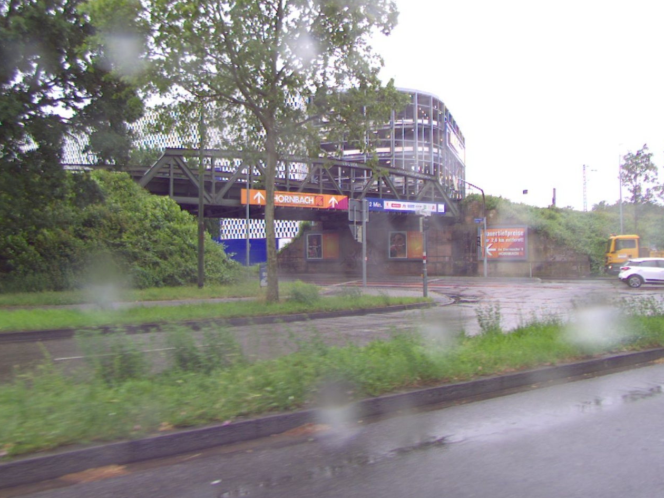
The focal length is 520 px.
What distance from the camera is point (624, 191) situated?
54603mm

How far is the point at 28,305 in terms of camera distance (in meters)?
13.1

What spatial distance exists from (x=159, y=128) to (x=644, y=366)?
16639 mm

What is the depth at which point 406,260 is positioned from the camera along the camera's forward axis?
48577 mm

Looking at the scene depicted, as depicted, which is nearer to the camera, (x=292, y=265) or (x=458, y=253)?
(x=458, y=253)

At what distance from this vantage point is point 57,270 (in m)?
21.9

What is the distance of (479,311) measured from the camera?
8.50 metres

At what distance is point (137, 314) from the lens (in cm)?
1165

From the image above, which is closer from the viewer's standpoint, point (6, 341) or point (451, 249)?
point (6, 341)

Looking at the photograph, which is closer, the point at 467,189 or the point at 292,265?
the point at 467,189

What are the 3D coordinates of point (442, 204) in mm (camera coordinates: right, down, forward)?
(9601, -3751, 46440)

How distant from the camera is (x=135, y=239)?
25.1 m

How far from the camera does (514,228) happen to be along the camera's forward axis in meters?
45.3

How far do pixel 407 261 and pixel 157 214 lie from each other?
26.9 meters

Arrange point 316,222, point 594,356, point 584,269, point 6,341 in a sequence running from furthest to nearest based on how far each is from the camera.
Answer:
point 316,222, point 584,269, point 6,341, point 594,356

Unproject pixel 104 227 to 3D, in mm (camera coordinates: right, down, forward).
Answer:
(-11470, -1031, 25301)

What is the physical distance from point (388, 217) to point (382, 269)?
4716mm

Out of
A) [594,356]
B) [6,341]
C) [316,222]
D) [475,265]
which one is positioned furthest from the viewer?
[316,222]

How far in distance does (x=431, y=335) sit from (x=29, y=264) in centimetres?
2102

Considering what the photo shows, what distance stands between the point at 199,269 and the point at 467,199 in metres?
30.5

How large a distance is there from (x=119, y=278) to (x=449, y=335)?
63.2 ft

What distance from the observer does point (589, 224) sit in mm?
50020

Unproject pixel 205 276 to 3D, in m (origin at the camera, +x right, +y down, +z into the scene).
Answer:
(-6.02, 1.27, 24.28)
